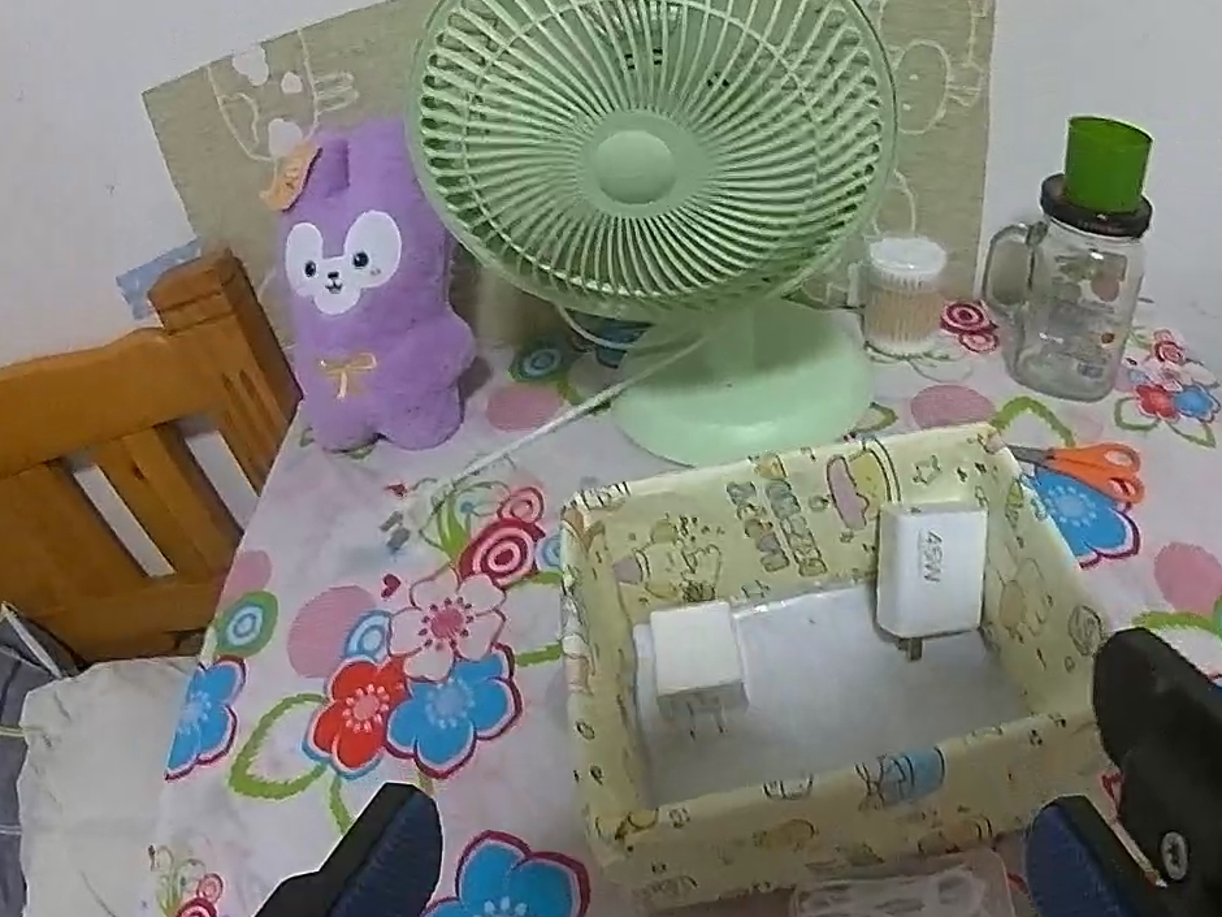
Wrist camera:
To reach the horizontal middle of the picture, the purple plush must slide right.
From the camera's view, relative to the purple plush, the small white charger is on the right.
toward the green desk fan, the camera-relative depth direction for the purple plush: closer
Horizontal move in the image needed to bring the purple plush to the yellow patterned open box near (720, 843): right.
